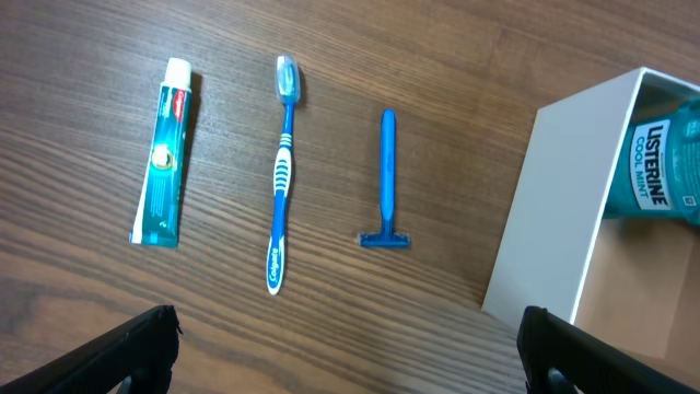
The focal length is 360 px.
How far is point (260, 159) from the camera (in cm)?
29.1
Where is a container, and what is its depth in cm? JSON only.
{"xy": [547, 208], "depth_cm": 25.8}
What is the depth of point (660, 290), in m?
0.323
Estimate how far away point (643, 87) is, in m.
0.226
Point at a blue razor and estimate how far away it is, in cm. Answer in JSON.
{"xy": [385, 180], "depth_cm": 28.9}
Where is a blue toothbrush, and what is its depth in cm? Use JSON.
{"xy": [282, 174], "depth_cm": 28.1}
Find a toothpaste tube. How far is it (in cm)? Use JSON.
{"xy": [167, 152], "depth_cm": 26.8}
